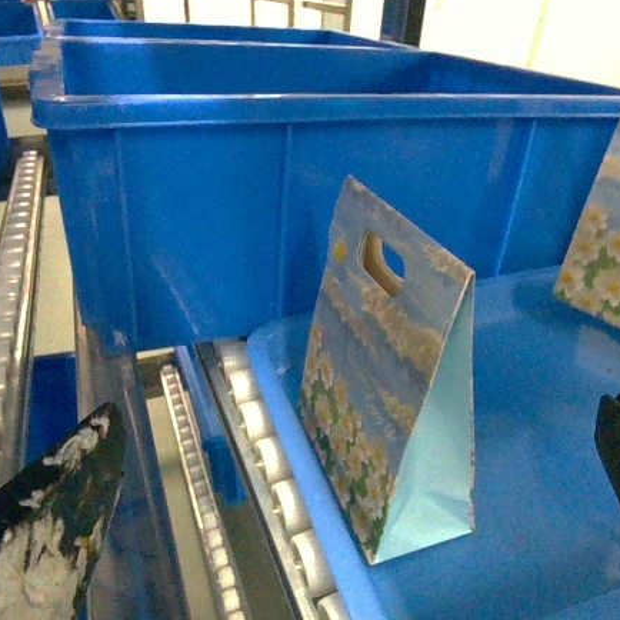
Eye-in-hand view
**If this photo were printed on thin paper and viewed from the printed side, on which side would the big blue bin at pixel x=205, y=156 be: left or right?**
Left

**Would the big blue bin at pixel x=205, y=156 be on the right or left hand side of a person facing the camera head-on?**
Right

